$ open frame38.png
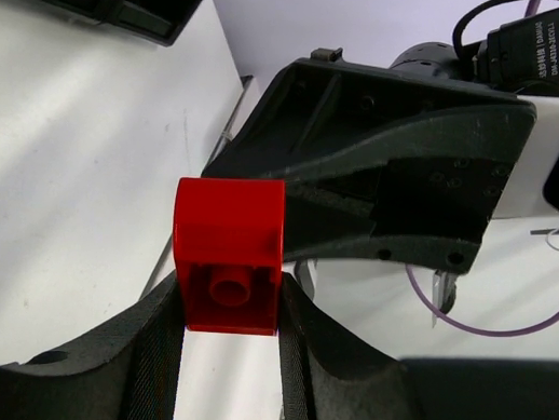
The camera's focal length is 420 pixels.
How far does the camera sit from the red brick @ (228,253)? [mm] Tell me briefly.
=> Roughly 122mm from the viewpoint.
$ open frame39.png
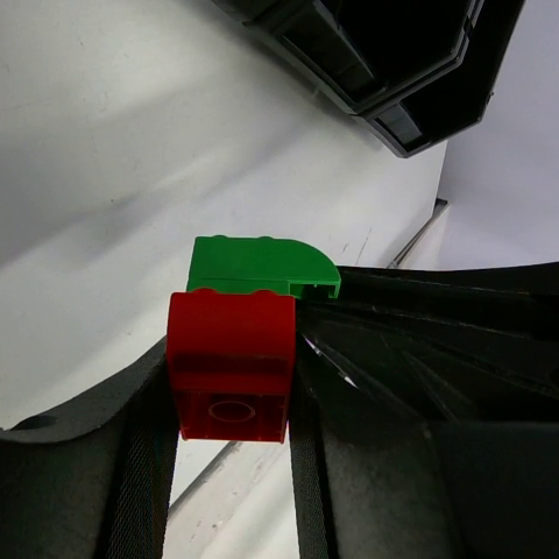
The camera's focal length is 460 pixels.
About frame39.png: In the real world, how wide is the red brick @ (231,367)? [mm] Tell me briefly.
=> 31mm
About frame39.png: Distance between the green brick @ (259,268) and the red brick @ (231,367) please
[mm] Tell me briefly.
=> About 39mm.
